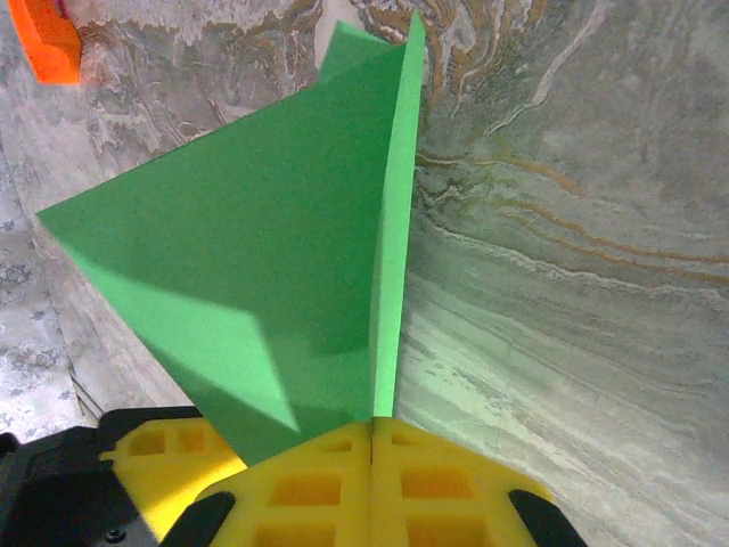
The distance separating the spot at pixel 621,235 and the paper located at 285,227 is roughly 2.7 inches.
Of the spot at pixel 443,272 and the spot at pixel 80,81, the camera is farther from the spot at pixel 80,81.
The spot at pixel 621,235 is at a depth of 3.2 inches.
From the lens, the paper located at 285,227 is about 4.1 inches away.
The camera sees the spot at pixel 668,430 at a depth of 3.4 inches.
